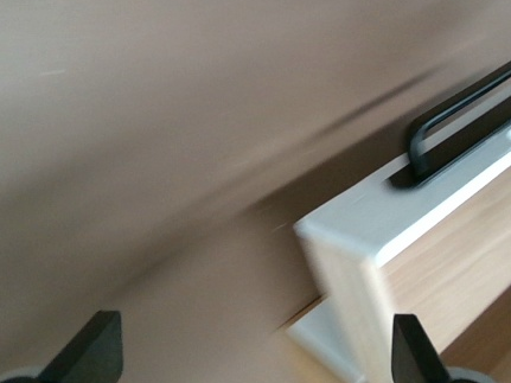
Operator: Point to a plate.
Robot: Not visible.
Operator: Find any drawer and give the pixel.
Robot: (x=474, y=216)
